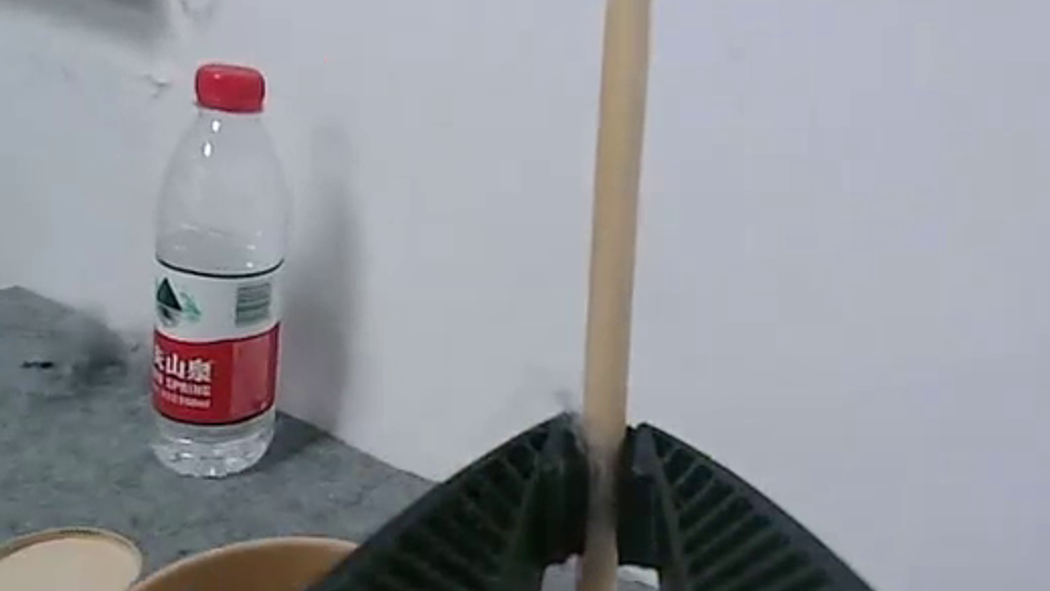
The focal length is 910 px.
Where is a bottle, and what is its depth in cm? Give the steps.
Location: (211, 280)
Opposite edges: (215, 477), (224, 66)
Size in pixels = √((224 - 215)² + (477 - 66)²) = 411 px
True size ≈ 22.4 cm
Depth = focal length · true size / size in pixels = 910 · 22.4 / 411 = 49.6 cm
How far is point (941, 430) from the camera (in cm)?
42.6
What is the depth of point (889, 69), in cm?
40.4
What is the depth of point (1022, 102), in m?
0.385
